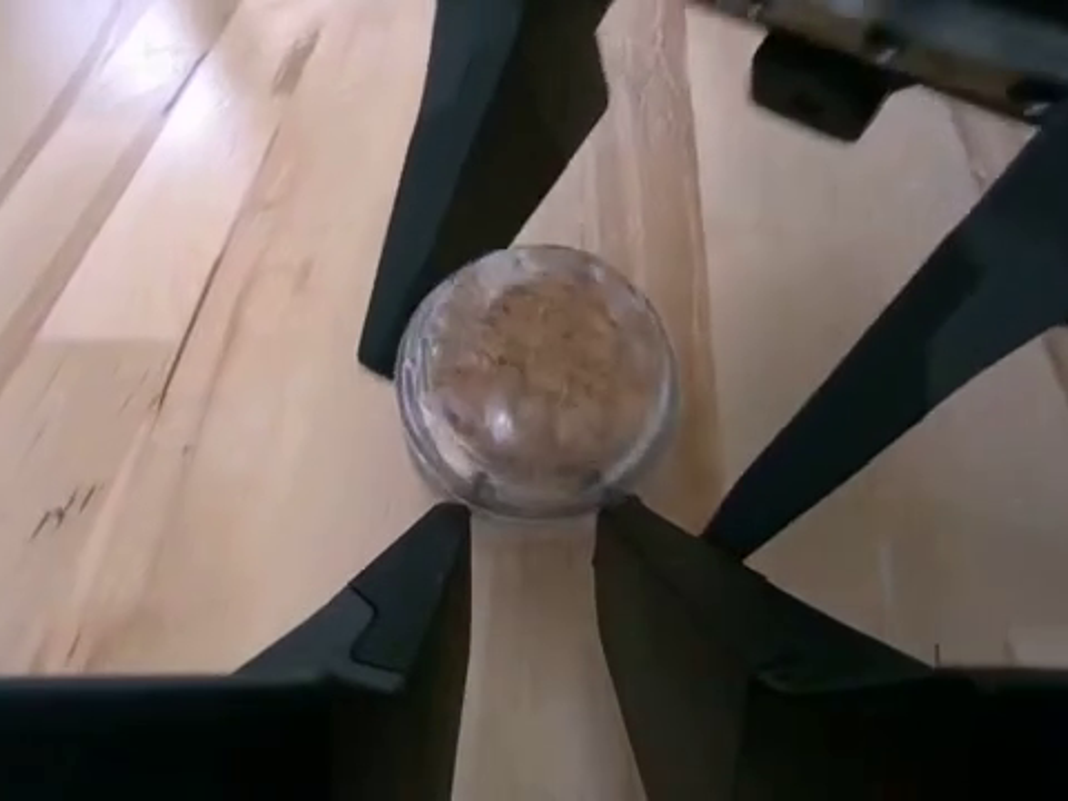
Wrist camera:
Planning a pinch grasp: is the cork-topped spice jar narrower than the 2 inches finger gap? Reply YES or NO.
YES.
What distance is the cork-topped spice jar from the camera at?
Approx. 3 inches.
